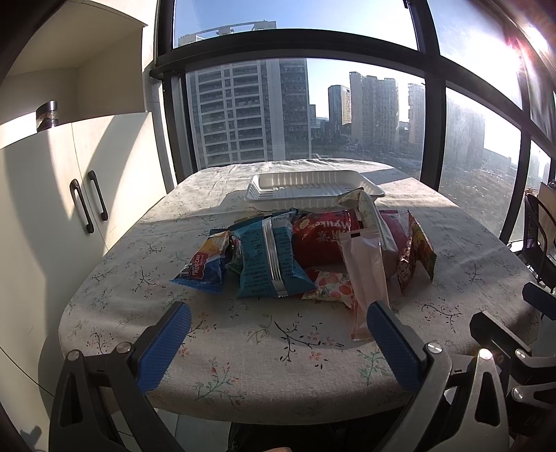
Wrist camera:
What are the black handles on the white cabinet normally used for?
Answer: Opening the cabinet doors
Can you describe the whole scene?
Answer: A pile of colourful packets sits on a pale table with a white tray behind them. Large dark-framed windows look out on tall buildings under a bright sky, and a white cabinet stands on the left. Black and blue robot gripper parts reach in from the bottom and right.
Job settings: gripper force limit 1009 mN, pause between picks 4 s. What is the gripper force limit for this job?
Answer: 1009 mN
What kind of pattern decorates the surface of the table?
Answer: Branches with small flowers
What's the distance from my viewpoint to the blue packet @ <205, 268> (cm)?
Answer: 21.7 centimeters
